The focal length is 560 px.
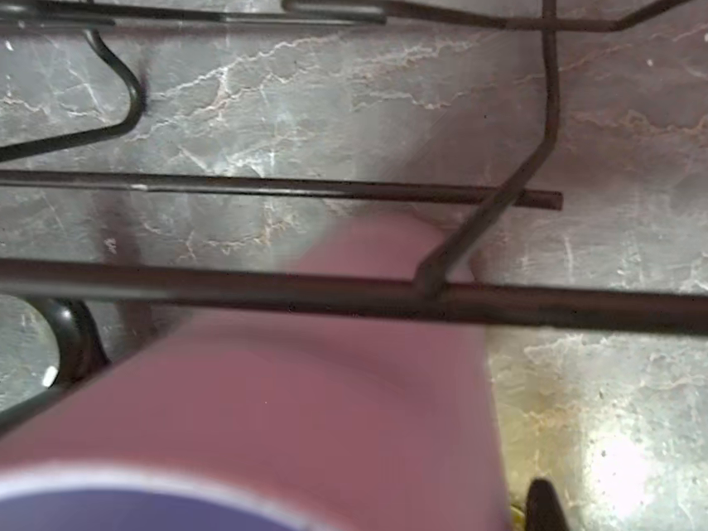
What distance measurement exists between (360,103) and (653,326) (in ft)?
0.485

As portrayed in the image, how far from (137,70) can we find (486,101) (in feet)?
0.422

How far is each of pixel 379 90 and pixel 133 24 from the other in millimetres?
94

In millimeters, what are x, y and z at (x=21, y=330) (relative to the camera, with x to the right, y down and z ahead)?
(-125, 21, 267)

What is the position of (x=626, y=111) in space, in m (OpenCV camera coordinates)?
(0.085, -0.045, 0.158)

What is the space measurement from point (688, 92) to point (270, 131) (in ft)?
0.466

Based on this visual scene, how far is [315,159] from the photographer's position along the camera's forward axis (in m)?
0.203

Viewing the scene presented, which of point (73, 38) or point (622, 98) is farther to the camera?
point (73, 38)

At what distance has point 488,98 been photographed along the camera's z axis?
0.175 meters

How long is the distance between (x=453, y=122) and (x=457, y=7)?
0.115ft

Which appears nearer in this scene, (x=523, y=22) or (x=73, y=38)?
(x=523, y=22)

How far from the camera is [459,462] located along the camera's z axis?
79mm

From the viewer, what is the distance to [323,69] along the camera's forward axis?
19.5 centimetres

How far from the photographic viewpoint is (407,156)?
190mm

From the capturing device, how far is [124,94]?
0.227m

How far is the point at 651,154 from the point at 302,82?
0.120 m

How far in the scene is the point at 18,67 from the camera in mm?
242

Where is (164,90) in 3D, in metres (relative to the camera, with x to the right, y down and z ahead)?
(-0.065, -0.060, 0.220)

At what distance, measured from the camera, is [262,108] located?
207 millimetres

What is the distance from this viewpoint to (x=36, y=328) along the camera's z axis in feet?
0.863
